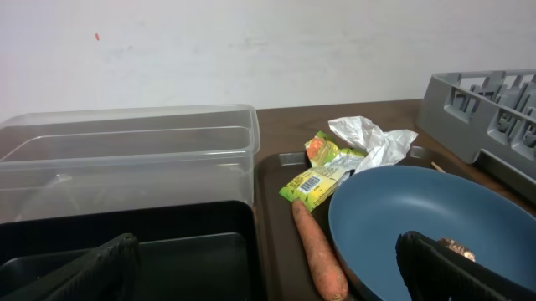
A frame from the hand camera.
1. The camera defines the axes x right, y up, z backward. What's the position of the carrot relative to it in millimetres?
[51, -111, -230]
